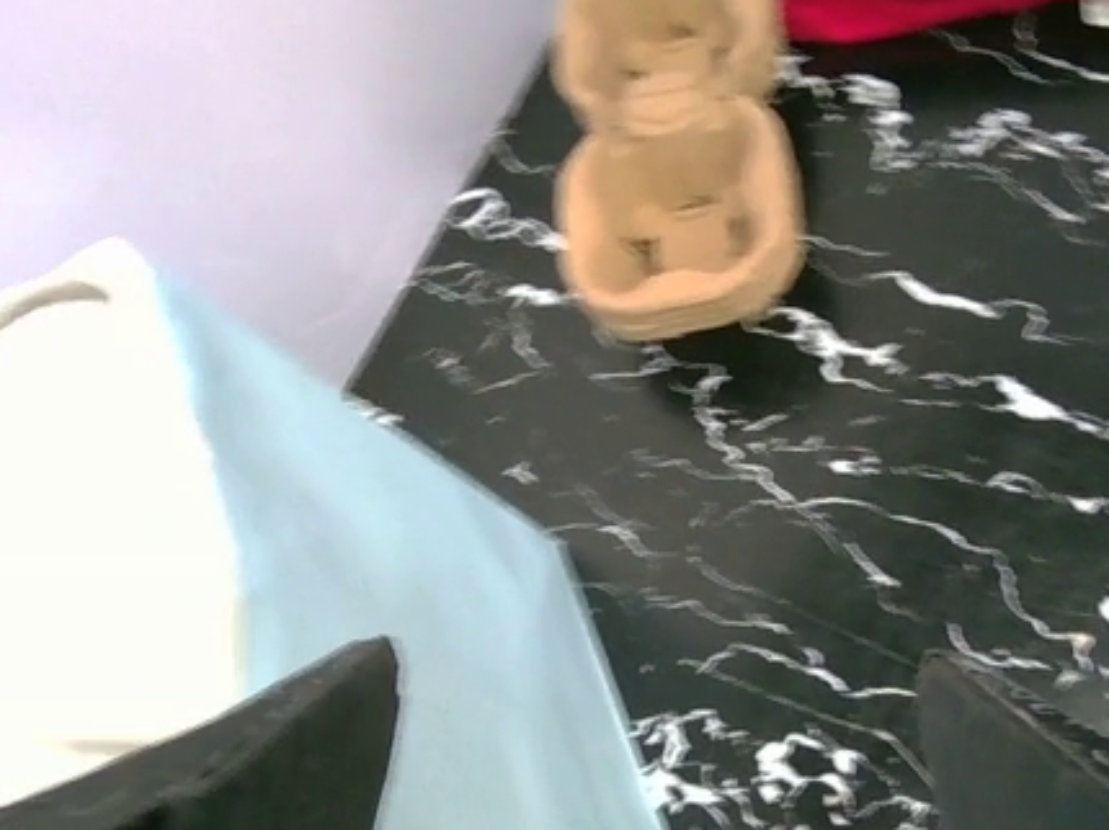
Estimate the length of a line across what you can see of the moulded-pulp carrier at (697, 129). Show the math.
True size ≈ 9.7 cm
Edges: (579, 143), (779, 120)
Size in pixels = √((779 − 579)² + (143 − 120)²) = 201 px
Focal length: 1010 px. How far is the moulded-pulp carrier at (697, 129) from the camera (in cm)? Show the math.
Depth = focal length × true size ÷ size in pixels = 1010 × 9.7 ÷ 201 = 48.7 cm
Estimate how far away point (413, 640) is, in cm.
28.5
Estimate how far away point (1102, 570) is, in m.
0.410
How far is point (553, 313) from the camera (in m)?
0.536
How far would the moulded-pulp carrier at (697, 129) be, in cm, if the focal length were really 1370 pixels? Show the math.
Depth = focal length × true size ÷ size in pixels = 1370 × 9.7 ÷ 201 = 66.1 cm
